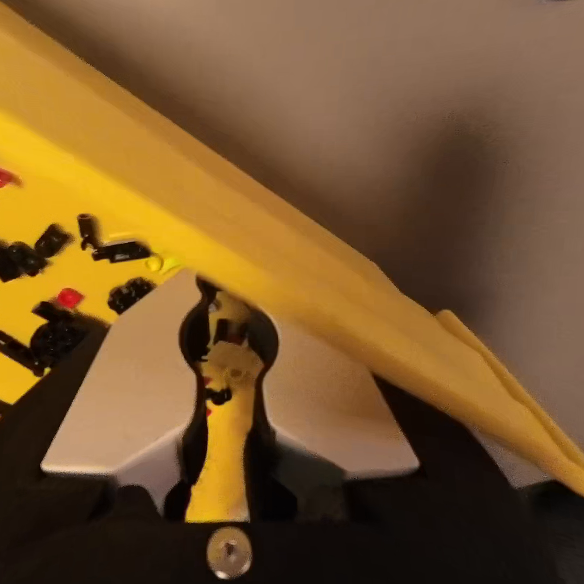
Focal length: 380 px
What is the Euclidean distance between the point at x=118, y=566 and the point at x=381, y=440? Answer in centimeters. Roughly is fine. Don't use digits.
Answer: Five centimetres
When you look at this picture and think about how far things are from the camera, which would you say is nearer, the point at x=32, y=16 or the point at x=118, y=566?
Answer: The point at x=118, y=566
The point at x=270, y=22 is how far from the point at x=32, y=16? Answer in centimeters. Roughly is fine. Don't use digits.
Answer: Seven centimetres
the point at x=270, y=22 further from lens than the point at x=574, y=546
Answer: No
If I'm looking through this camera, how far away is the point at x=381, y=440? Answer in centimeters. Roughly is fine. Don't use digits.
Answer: Seven centimetres
